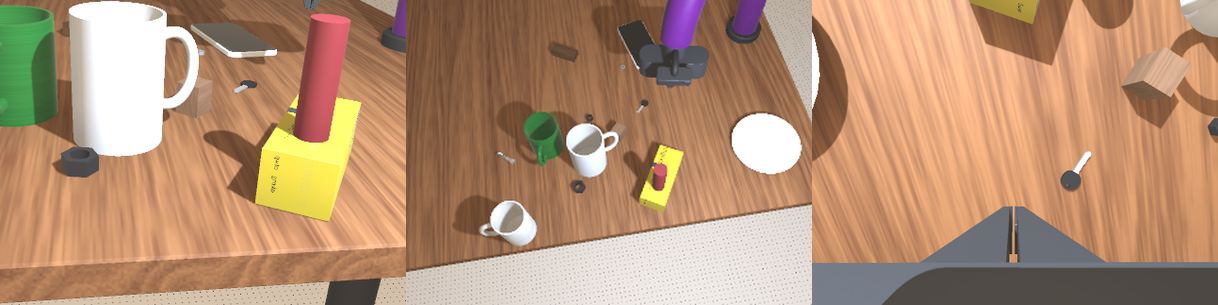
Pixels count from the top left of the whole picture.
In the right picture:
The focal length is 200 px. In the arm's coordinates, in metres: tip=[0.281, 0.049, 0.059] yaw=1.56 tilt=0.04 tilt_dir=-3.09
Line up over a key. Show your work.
Key: pixel (1073, 174)
Spot straight below the gripper: (1013, 169)
Error right in the image ~ 0.058 m
Error up in the image ~ -0.004 m
Image right, in the arm's axes = (cos(yaw), sin(yaw)) = (cos(1.56), sin(1.56)) = (0.011, 1.000)
Image up, in the arm's axes = (-sin(yaw), cos(yaw)) = (-1.000, 0.011)
Move = error right * image right + error up * image up = 0.058 * (0.011, 1.000) + (-0.004) * (-1.000, 0.011) = (0.005, 0.058) m
Target = tip + move = (0.281, 0.049) + (0.005, 0.058) = (0.286, 0.107) m
Length of the move = sqrt(0.005**2 + 0.058**2) = 0.058 m
Lined up to begin with (within 0.02 m)? 0.058 >= 0.02, so no
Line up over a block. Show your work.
Block: pixel (1156, 75)
Spot straight below the gripper: (1013, 169)
Error right in the image ~ 0.106 m
Error up in the image ~ 0.080 m
Image right, in the arm's axes = (cos(yaw), sin(yaw)) = (cos(1.56), sin(1.56)) = (0.011, 1.000)
Image up, in the arm's axes = (-sin(yaw), cos(yaw)) = (-1.000, 0.011)
Move = error right * image right + error up * image up = 0.106 * (0.011, 1.000) + 0.080 * (-1.000, 0.011) = (-0.079, 0.107) m
Target = tip + move = (0.281, 0.049) + (-0.079, 0.107) = (0.202, 0.156) m
Length of the move = sqrt((-0.079)**2 + 0.107**2) = 0.133 m
Lined up to begin with (within 0.02 m)? 0.133 >= 0.02, so no
